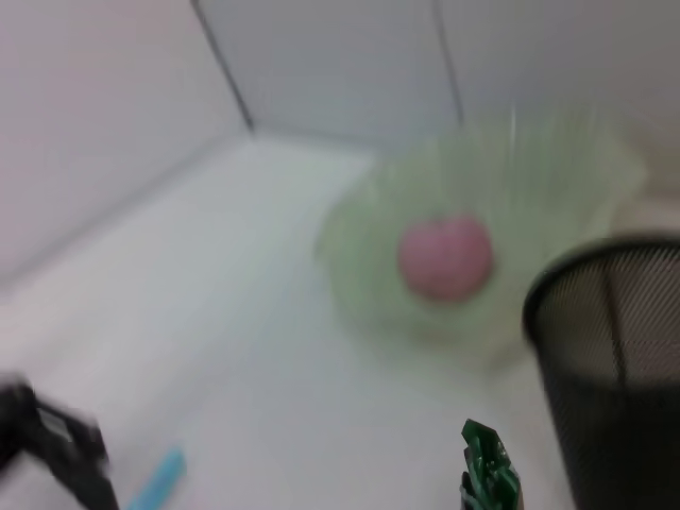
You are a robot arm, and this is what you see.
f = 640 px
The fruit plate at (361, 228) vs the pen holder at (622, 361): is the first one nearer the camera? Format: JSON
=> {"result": false}
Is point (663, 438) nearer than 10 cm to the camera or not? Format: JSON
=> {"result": false}
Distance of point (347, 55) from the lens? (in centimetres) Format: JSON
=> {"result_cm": 61.9}
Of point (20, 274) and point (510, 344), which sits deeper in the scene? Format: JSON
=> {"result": "point (20, 274)"}
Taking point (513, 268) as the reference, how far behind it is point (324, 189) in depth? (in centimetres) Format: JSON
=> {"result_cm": 20.8}
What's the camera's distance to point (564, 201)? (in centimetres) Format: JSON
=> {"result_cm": 45.5}
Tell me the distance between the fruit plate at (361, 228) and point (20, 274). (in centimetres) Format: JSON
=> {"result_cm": 47.0}
